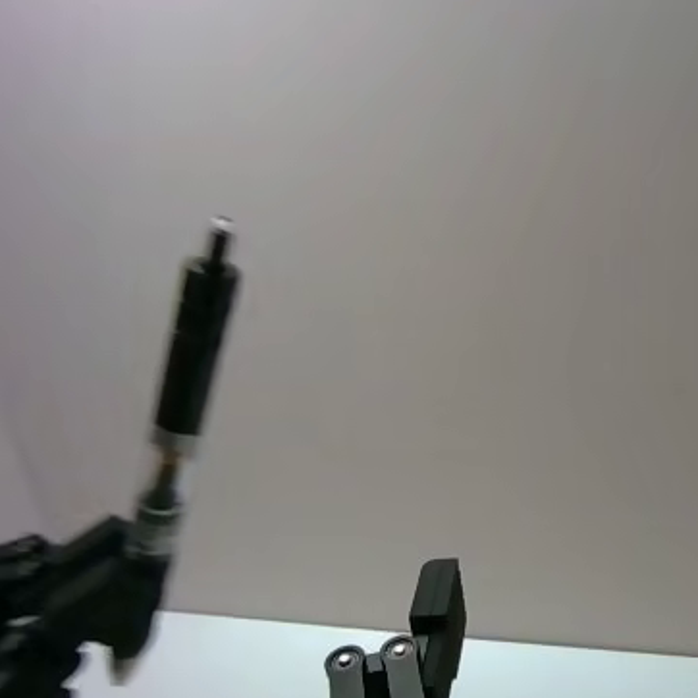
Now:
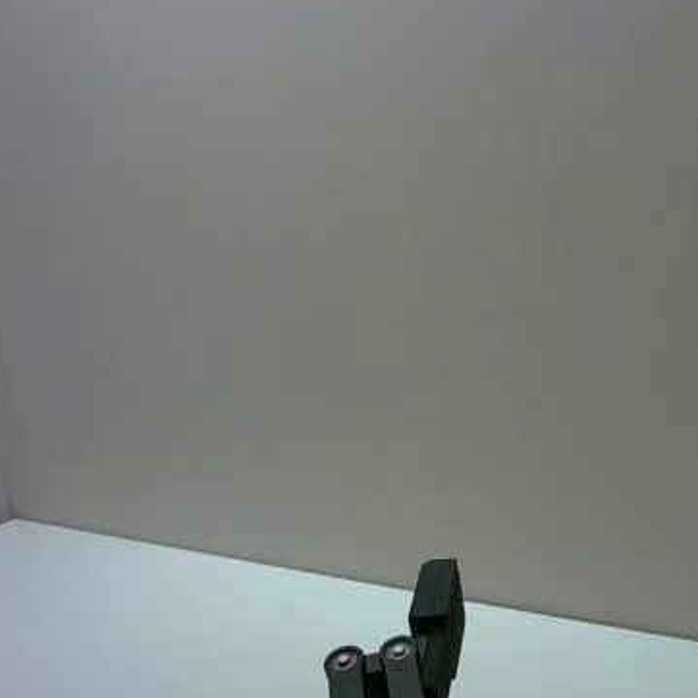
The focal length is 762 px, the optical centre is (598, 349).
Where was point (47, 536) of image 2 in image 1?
hidden
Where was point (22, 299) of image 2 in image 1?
[59, 417]
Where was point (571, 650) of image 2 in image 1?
[569, 677]
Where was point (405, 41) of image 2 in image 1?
[375, 191]
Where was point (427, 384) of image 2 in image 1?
[424, 466]
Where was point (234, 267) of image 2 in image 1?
[248, 380]
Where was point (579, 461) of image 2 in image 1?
[558, 519]
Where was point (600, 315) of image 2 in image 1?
[561, 401]
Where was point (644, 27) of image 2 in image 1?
[568, 174]
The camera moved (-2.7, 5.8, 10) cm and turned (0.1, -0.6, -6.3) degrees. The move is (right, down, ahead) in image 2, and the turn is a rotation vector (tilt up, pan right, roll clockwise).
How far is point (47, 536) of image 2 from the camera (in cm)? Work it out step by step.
Match in image 1: hidden, so can't triangulate
Depth by eye ≈ 70.2 cm
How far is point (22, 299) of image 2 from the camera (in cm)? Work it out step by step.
Match in image 1: (59, 417)
Lens distortion: too large to triangulate
Depth by eye ≈ 71.8 cm
